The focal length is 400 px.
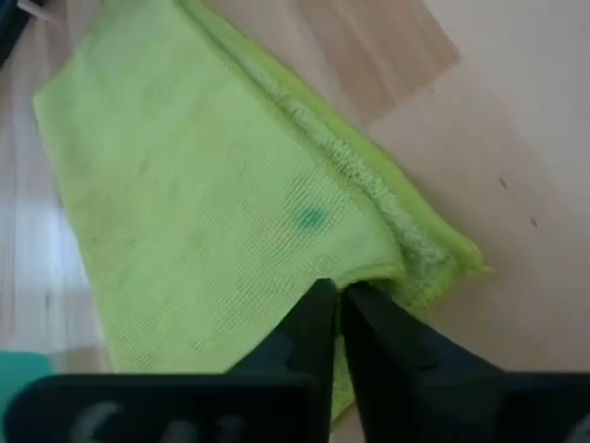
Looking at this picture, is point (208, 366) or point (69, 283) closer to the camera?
point (208, 366)

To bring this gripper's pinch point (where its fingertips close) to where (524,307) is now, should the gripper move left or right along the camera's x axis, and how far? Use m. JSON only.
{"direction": "right", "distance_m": 0.047}

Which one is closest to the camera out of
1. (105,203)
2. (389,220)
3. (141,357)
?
(389,220)

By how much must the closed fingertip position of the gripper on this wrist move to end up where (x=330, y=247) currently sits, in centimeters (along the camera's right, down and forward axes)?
(0.1, -1.1, 2.4)

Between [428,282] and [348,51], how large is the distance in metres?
0.09

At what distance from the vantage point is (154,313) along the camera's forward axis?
7.27 inches

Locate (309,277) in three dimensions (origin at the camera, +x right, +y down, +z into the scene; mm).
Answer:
(5, 19, 136)

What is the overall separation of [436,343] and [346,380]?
6.2cm

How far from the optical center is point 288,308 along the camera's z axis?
14.0cm

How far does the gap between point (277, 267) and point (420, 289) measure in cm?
5.4

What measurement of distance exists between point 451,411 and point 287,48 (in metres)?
0.16

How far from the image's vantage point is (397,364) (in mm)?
61

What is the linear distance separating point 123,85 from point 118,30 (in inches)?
1.96

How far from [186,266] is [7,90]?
0.38 metres

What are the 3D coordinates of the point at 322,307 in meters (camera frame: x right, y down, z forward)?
(0.006, 0.018, 0.084)

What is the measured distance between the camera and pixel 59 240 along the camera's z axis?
0.27 meters

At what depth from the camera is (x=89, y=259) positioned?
230 millimetres

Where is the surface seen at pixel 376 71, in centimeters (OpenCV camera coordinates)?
(2.9, -5.2, 13.9)

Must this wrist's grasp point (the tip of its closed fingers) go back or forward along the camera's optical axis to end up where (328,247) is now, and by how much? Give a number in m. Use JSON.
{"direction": "forward", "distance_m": 0.024}

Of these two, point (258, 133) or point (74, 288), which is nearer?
point (258, 133)

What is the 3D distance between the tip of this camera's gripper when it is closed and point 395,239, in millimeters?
27

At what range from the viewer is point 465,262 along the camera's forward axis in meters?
0.11

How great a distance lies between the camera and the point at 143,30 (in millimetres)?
244

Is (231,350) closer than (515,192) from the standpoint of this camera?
No

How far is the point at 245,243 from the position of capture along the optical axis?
0.16m

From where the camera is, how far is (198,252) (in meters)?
0.17

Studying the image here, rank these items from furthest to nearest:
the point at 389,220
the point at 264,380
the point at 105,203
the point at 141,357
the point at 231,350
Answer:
the point at 105,203, the point at 141,357, the point at 231,350, the point at 389,220, the point at 264,380
